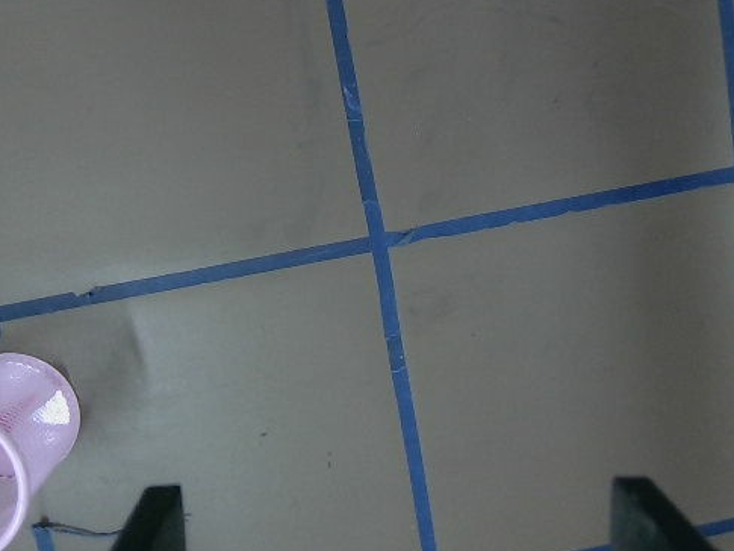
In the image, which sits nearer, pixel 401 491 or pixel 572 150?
pixel 572 150

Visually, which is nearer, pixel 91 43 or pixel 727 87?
pixel 91 43

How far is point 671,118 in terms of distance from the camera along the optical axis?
44.7 cm

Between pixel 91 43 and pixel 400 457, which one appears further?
pixel 400 457

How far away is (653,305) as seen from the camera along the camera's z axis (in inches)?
18.47

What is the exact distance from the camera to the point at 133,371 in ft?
1.462

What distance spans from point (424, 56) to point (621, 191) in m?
0.152

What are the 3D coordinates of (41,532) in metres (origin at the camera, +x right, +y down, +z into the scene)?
(-0.213, 0.168, 0.460)

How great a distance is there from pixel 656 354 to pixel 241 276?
277 mm

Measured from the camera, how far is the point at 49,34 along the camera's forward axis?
1.322 feet

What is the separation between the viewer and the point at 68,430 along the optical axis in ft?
1.402

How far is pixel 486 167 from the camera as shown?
442 mm

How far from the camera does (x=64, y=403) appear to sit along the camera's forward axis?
425 millimetres

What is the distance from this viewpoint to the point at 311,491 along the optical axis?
47.2 cm

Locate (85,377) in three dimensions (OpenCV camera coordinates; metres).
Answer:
(-0.178, 0.065, 0.443)

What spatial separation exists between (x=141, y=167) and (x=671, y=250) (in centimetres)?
34.0

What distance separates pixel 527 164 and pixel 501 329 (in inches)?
4.22

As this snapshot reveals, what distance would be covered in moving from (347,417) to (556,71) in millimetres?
256

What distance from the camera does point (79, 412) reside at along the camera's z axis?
0.444m

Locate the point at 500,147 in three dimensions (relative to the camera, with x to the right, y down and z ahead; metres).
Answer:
(0.083, -0.080, 0.441)

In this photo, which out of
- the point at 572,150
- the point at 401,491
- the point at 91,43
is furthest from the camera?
the point at 401,491

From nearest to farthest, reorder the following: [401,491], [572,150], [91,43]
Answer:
[91,43] < [572,150] < [401,491]

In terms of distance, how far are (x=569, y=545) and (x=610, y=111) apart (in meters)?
0.293
